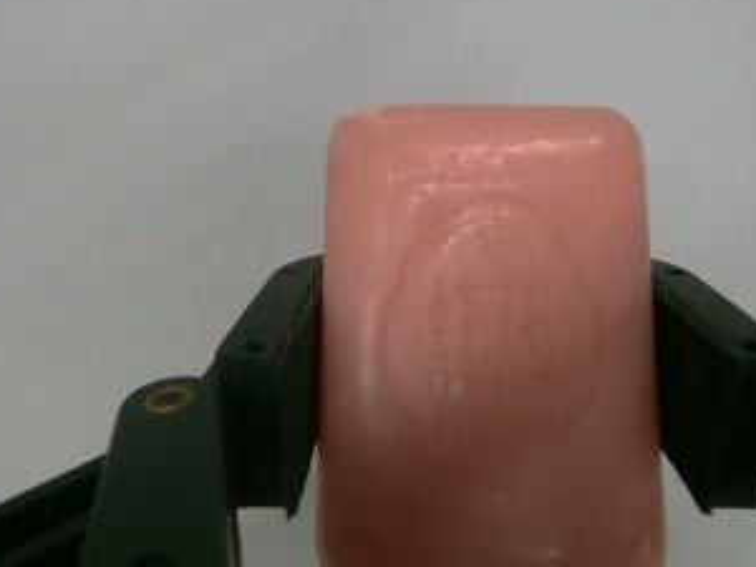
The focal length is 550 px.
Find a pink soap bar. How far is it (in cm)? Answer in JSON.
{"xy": [490, 432], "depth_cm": 7.8}
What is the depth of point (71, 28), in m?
0.17
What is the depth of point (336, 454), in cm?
8.0
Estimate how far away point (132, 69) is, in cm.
16.3
